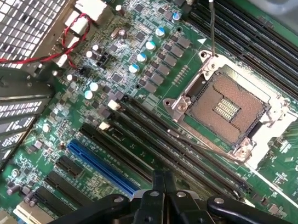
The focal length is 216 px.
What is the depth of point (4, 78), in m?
0.167
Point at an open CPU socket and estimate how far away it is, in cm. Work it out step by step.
Location: (225, 105)
Endpoints: (212, 132), (254, 76)
Size in pixels = √((254 - 212)² + (132 - 76)²) = 70 px
Real size ≈ 6.5 cm
Distance from the camera = focal length × real size / size in pixels = 216 × 6.5 / 70 = 20.1 cm
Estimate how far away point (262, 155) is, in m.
0.188
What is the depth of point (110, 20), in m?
0.207
